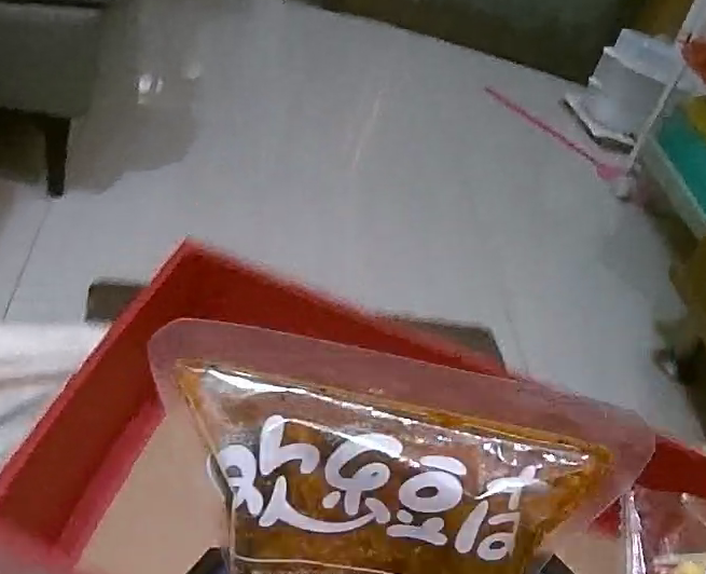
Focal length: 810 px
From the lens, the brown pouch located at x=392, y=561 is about 12.7 centimetres away.
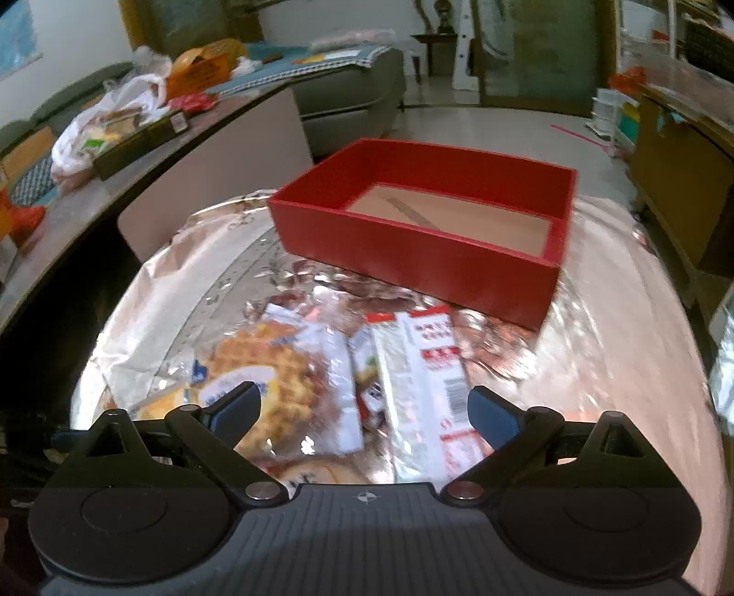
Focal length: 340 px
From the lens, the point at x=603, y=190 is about 85.1 centimetres away.
